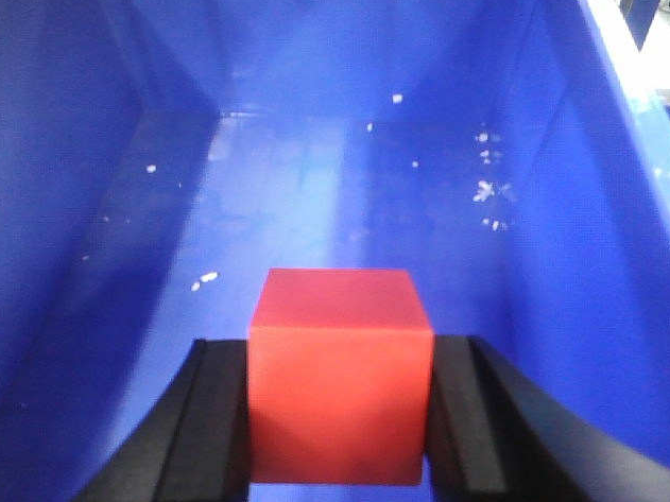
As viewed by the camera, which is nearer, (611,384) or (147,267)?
(611,384)

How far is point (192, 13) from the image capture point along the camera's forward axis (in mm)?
396

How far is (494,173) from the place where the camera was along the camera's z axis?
0.42m

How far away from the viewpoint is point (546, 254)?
12.14 inches

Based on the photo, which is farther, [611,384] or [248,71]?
[248,71]

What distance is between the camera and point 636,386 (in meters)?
0.20

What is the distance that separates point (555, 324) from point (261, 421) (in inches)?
8.97

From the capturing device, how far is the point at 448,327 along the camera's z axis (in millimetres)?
342

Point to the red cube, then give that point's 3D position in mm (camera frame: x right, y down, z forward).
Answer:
[338,370], at (1, 23, 103)

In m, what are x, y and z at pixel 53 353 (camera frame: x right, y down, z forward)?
(-0.174, 0.064, 0.333)

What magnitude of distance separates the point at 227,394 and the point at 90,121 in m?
0.36

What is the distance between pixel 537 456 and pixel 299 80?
1.324ft

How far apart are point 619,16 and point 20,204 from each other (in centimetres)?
34.8

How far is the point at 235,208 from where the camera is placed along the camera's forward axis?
40.2 cm

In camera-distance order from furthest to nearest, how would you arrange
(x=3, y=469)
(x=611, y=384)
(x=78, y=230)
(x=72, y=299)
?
1. (x=78, y=230)
2. (x=72, y=299)
3. (x=3, y=469)
4. (x=611, y=384)

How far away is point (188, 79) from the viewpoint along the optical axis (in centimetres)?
44.1

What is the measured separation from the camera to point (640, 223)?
204 millimetres

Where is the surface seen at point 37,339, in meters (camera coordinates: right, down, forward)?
(-0.188, 0.056, 0.338)
